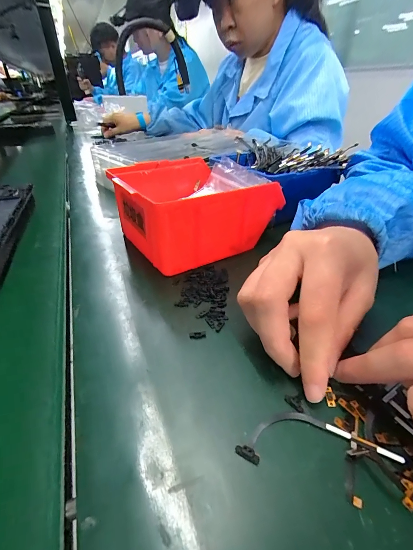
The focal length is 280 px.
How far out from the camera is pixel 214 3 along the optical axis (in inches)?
20.61

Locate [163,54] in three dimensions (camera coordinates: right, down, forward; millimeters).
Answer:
(-193, -980, 1261)

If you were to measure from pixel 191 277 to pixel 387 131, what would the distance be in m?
0.25

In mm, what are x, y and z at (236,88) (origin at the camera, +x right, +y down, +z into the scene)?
(75, -460, 700)

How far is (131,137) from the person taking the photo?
861mm

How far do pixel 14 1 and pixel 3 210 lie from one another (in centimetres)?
82.7

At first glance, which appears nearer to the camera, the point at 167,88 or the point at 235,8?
the point at 235,8

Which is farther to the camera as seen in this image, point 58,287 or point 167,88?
point 167,88

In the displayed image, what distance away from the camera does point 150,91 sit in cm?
125.8

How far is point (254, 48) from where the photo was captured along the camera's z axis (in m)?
0.60

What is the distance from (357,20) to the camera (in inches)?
61.20

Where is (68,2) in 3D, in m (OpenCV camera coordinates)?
(-0.652, -1.286, 1.334)

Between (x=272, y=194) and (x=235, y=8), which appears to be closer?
(x=272, y=194)

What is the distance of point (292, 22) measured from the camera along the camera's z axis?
549mm

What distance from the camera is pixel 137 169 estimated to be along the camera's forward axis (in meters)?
0.30

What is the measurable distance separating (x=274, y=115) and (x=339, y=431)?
0.62 m

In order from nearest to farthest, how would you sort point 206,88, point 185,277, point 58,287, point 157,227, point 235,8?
1. point 157,227
2. point 185,277
3. point 58,287
4. point 235,8
5. point 206,88

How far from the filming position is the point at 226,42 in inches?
22.32

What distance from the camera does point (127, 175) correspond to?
29.4cm

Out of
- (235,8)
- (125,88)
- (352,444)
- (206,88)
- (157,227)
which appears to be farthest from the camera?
(125,88)

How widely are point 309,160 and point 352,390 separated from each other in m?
0.26

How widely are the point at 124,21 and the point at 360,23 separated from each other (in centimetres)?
139.9

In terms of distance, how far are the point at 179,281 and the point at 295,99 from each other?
1.696ft
